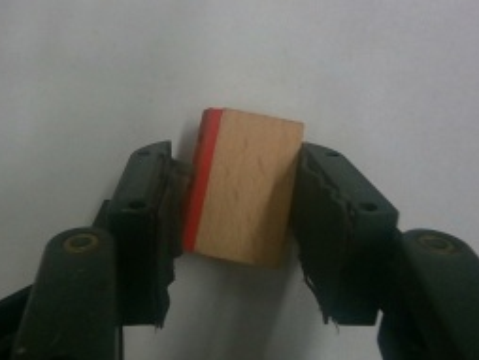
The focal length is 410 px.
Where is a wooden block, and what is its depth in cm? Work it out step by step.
Pixel: (249, 142)
Edges: (230, 258), (253, 113)
Apparent span = sqrt((253 - 230)**2 + (258 - 113)**2) = 147 px
Actual span ~ 3.3 cm
Depth = focal length * actual span / apparent span = 410 * 3.3 / 147 = 9.2 cm
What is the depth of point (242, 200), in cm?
9.4
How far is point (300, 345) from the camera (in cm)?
10.5
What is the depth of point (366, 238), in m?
0.065
